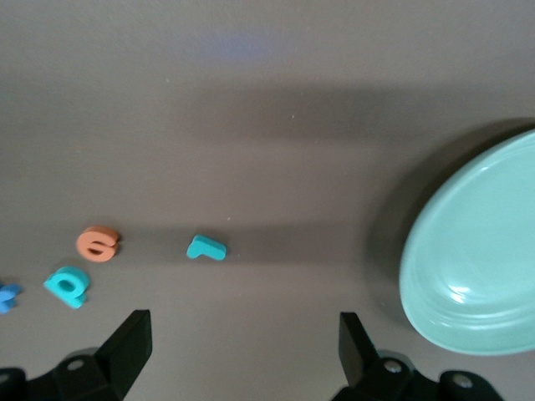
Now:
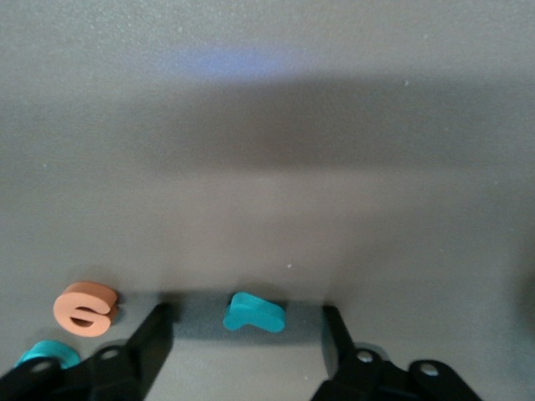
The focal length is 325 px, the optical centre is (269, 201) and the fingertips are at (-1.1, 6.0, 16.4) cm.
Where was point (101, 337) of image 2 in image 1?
[106, 263]
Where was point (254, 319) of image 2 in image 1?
[207, 251]
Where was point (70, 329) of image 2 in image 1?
[87, 256]
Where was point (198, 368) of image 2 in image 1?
[169, 284]
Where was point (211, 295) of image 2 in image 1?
[180, 235]
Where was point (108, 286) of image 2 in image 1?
[114, 229]
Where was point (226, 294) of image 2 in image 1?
[189, 235]
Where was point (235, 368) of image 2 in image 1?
[193, 285]
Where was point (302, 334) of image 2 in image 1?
[236, 262]
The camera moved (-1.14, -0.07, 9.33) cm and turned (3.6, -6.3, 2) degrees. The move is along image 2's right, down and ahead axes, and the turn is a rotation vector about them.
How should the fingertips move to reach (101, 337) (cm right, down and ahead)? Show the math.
Same point in image 1: (106, 263)
Lens distortion: small
Without the rotation = (106, 263) rotated by (-3.6, 6.3, -2) degrees = (149, 286)
Shift in y = 286 - 337 = -51 px
Pixels from centre = 286 - 201 = 85 px
Depth = (focal length * move down - pixels from centre * move ahead) / shift = (325 * (-0.07) - 85 * 9.33) / (-51) = (-22.75 - 793.05) / (-51) = -815.8 / (-51) = 16.0 cm
Right of the camera ~ -8.4 cm
Down from the camera ~ 6.8 cm
From the fingertips = (right, down, depth) - fingertips = (-8.4, 6.8, 16.0) - (-1.1, 6.0, 16.4) = (-7.3, 0.8, -0.4) cm
Between the fingers? no
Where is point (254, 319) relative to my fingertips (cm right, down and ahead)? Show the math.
Same point in image 1: (207, 251)
Lens distortion: small
Without the rotation = (207, 251) rotated by (-3.6, 6.3, -2) degrees = (245, 273)
Shift in y = 273 - 319 = -46 px
Pixels from centre = 273 - 201 = 72 px
Depth = (focal length * move down - pixels from centre * move ahead) / shift = (325 * (-0.07) - 72 * 9.33) / (-46) = (-22.75 - 671.76) / (-46) = -694.51 / (-46) = 15.1 cm
Right of the camera = (x - centre x) * depth / focal length = (254 - 269) * 15.1 / 325 = -0.7 cm
Down from the camera = (y - centre y) * depth / focal length = (319 - 201) * 15.1 / 325 = 5.5 cm
From the fingertips = (right, down, depth) - fingertips = (-0.7, 5.5, 15.1) - (-1.1, 6.0, 16.4) = (0.4, -0.5, -1.3) cm
Between the fingers? yes
